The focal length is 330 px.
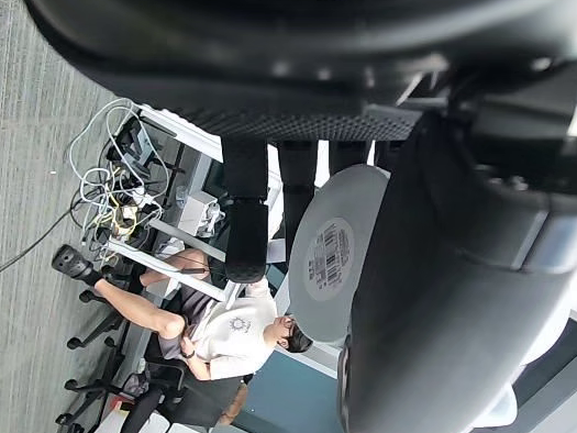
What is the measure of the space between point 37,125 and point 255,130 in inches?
52.28

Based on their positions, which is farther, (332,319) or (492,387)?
(332,319)

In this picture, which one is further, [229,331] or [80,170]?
[229,331]

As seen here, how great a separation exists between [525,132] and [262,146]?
91 millimetres

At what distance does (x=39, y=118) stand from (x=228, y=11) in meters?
1.348

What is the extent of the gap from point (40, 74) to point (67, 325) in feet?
4.304

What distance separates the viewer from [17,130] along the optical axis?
106.4 centimetres

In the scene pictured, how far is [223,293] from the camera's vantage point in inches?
73.91

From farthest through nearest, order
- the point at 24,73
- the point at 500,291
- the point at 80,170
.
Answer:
the point at 80,170, the point at 24,73, the point at 500,291

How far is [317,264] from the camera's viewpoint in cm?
10.6

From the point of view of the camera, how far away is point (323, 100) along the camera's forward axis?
0.051 metres

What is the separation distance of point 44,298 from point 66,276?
0.415ft

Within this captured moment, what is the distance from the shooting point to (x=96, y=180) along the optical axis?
1.491 meters

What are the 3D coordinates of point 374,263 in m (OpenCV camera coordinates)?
(0.016, 0.009, 0.059)

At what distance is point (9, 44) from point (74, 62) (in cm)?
119.0

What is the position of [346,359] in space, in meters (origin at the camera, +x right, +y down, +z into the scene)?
(0.013, 0.031, 0.068)

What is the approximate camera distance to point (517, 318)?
0.043 metres

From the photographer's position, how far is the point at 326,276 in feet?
0.329

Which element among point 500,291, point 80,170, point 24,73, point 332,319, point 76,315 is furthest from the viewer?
point 76,315

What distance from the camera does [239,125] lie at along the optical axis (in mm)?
72

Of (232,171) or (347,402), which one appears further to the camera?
(232,171)

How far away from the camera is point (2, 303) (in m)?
1.299

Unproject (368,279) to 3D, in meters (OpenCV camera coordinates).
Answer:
(0.015, 0.012, 0.060)
